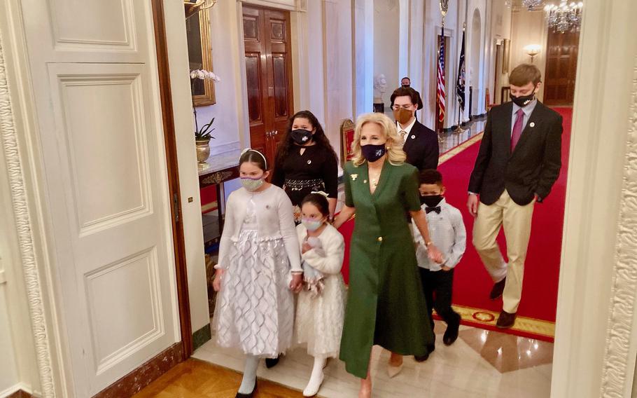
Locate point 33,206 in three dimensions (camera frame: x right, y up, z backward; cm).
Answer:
(-131, -3, -242)

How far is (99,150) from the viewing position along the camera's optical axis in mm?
2652

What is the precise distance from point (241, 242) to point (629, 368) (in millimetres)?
1821

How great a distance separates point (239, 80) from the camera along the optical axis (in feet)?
19.3

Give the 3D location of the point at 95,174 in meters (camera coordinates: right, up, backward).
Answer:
(-1.12, 0.12, -2.65)

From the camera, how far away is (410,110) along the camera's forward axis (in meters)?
3.33

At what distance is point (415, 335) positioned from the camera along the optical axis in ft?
8.88

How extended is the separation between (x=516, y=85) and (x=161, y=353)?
2.67 meters

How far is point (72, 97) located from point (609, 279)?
96.4 inches

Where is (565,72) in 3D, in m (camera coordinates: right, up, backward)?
(9.10, 4.66, -19.38)

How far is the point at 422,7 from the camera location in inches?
454

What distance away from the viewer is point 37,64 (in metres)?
2.31

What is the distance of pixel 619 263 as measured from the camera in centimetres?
192

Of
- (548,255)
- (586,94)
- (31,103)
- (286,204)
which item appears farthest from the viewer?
(548,255)

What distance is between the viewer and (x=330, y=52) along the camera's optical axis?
7750 mm

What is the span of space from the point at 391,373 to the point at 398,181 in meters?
1.20

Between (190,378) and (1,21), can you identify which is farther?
(190,378)

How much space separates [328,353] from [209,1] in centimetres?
313

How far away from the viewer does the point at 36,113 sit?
2.33 m

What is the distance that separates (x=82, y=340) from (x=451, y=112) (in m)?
13.2

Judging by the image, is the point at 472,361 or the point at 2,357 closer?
the point at 2,357

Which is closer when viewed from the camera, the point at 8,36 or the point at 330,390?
the point at 8,36

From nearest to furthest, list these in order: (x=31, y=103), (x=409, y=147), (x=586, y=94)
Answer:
(x=586, y=94) → (x=31, y=103) → (x=409, y=147)
